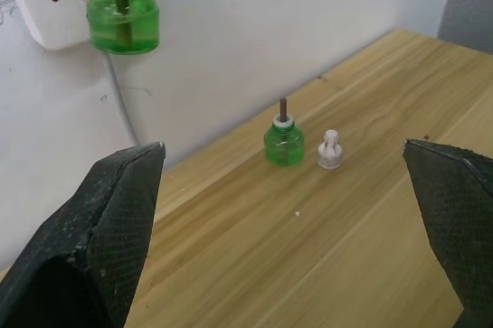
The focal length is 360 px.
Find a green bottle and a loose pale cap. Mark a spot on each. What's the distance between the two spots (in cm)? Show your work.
Green bottle: pixel (125, 21), depth ~ 20.3 cm
Loose pale cap: pixel (330, 151), depth ~ 37.1 cm
Gap across the image ~ 17.5 cm
Depth gap = 37.1 - 20.3 = 16.8 cm
Straight-line distance = sqrt(gap across the image**2 + depth gap**2) = sqrt(17.5**2 + 16.8**2) = 24.3 cm
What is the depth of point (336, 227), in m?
0.32
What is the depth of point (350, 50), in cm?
64.2
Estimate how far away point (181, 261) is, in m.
0.31
